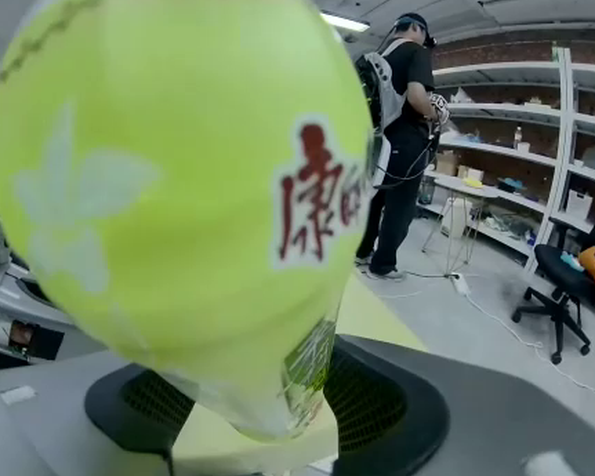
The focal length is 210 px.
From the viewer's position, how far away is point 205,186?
0.131ft

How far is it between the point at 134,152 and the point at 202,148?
0.01 meters

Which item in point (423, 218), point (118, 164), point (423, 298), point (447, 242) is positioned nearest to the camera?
point (118, 164)

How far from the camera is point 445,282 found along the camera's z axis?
4.651 ft

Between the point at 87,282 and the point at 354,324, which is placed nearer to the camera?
the point at 87,282

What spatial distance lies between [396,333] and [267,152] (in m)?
0.63

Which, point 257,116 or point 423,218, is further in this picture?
point 423,218

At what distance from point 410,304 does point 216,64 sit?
146.7cm

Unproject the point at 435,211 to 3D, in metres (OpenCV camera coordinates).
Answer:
(1.729, -0.313, 2.428)

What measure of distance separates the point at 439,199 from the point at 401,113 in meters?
2.03

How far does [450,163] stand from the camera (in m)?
2.18

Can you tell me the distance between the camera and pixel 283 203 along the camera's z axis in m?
0.05

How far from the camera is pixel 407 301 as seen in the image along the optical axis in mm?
1250

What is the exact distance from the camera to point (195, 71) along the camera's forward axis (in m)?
0.03

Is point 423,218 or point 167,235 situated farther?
point 423,218

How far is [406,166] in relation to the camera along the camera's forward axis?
1126 mm

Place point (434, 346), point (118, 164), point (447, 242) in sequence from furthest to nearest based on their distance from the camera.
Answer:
point (447, 242)
point (434, 346)
point (118, 164)

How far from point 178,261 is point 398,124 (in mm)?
1339

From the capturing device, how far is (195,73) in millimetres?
35

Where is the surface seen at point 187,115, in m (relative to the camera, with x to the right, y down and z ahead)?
(-0.023, -0.026, 0.036)

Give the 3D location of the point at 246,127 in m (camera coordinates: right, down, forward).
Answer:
(-0.010, -0.024, 0.041)

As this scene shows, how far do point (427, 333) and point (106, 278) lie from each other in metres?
1.34

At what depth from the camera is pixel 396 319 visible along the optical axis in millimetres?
578
